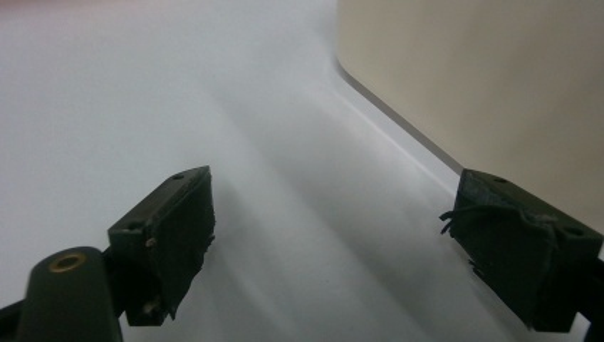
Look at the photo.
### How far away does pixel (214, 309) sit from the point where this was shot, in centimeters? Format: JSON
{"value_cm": 9.5}

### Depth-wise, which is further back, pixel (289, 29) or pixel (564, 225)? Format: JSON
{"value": "pixel (289, 29)"}

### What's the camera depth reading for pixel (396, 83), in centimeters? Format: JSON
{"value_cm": 11.9}

